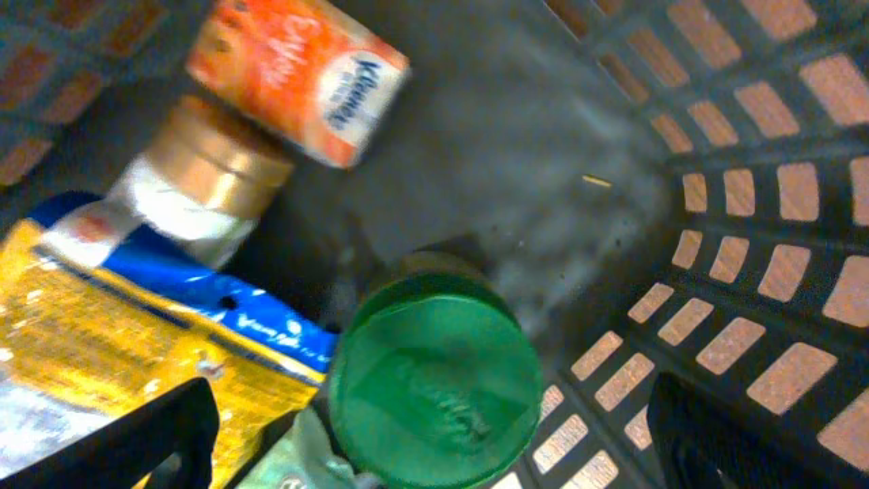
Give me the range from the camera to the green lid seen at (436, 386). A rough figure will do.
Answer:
13 centimeters
